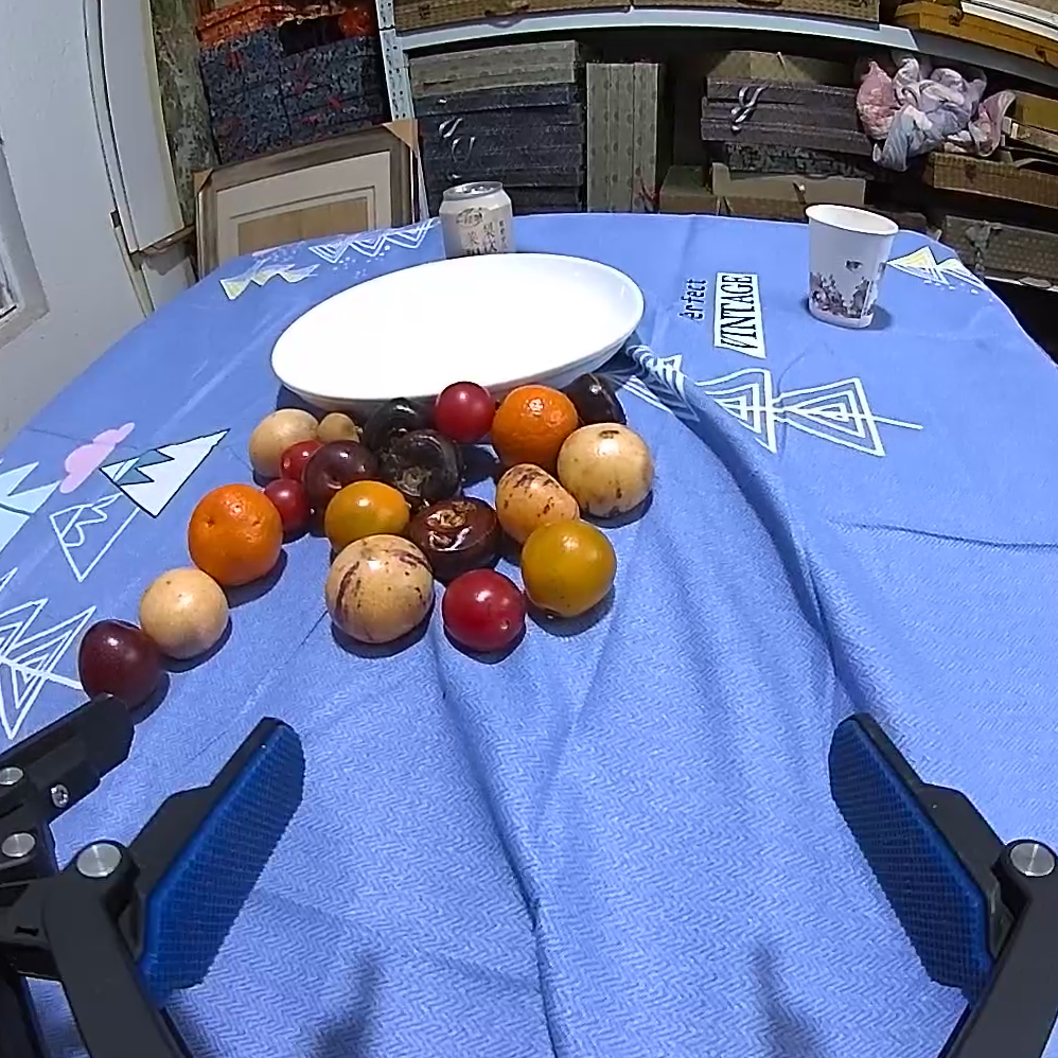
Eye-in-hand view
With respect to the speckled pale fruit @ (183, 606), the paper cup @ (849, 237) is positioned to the right in the frame.
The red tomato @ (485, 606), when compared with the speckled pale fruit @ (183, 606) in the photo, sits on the right.
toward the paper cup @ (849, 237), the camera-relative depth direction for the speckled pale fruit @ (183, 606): farther
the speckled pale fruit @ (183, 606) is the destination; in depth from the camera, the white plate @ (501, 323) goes closer
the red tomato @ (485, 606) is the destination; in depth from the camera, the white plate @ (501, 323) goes closer
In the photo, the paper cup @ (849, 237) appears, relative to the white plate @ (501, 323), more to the right.
